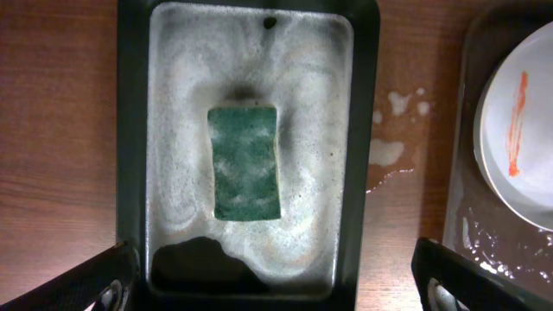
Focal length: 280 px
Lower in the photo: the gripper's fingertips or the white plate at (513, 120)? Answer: the gripper's fingertips
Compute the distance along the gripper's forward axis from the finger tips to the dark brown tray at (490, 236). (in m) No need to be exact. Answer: 0.13 m
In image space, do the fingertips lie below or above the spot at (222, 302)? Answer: above
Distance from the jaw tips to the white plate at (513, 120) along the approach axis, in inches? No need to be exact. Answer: 7 in
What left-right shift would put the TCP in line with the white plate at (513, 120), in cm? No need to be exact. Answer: right 22 cm
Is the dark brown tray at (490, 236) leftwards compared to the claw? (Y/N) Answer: N
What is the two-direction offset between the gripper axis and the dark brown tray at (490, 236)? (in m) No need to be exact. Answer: right 0.20 m, down 0.11 m
